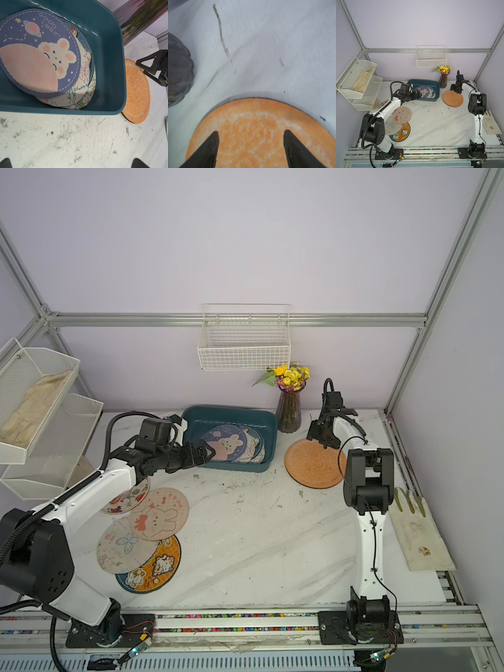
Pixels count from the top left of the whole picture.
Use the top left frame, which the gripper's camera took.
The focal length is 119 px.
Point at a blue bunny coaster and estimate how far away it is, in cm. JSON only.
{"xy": [34, 51], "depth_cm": 22.9}
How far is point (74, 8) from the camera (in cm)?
27.9
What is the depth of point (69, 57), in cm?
26.8
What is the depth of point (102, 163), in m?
0.310
